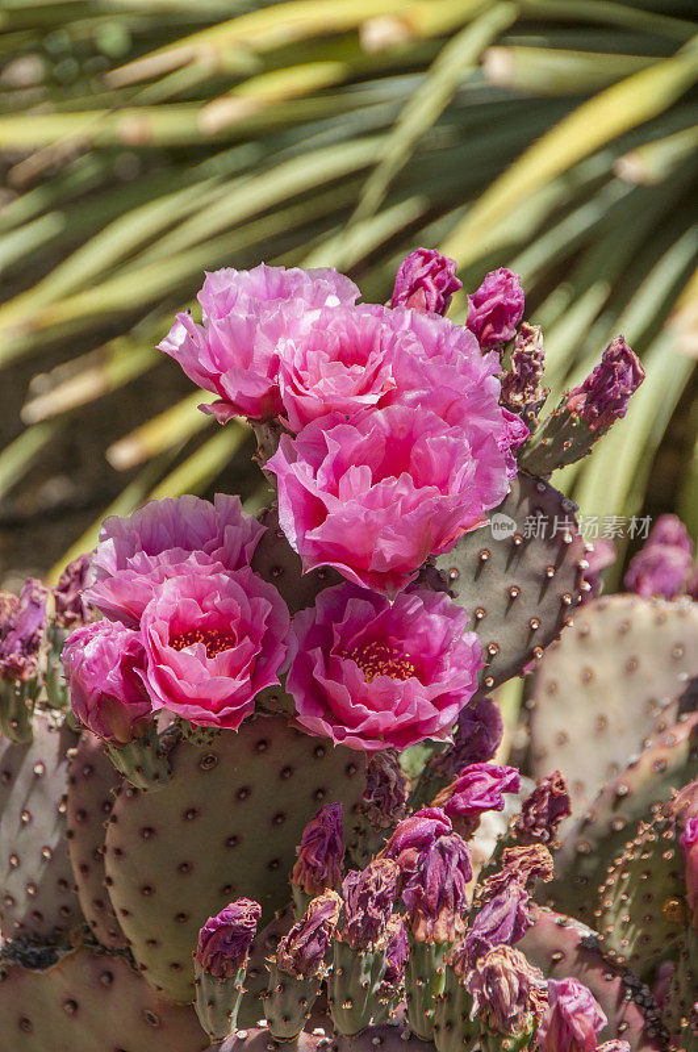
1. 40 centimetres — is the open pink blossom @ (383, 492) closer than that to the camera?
No
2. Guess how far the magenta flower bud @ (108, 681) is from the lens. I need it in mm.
595 millimetres
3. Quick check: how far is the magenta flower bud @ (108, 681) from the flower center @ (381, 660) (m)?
0.094 metres
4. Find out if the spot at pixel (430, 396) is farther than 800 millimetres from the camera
No
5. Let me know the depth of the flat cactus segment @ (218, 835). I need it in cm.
65.4 centimetres
